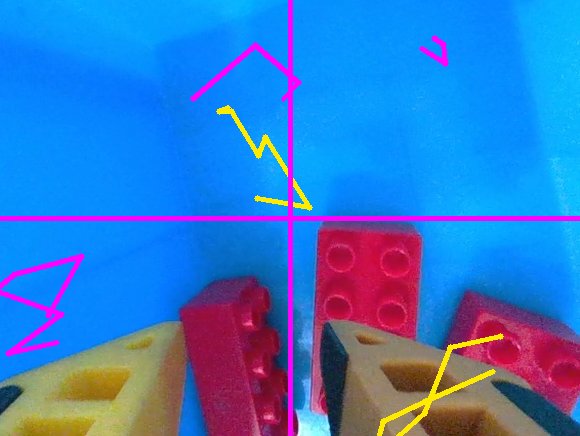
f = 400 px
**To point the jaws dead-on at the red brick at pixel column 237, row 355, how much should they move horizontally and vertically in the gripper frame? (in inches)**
0.2 in left and 1.2 in down

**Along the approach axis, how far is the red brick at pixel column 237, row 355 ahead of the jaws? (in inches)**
roughly 1.0 in

